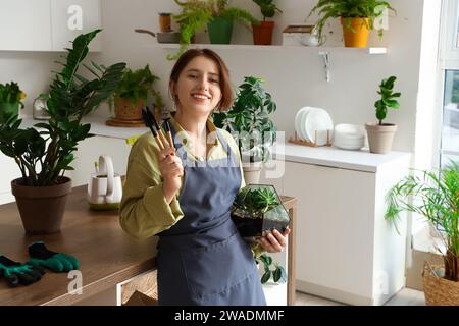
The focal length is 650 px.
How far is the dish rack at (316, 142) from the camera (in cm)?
381.6
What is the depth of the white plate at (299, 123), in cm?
381.1
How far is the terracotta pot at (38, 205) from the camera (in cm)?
198.5
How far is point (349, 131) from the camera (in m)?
3.693
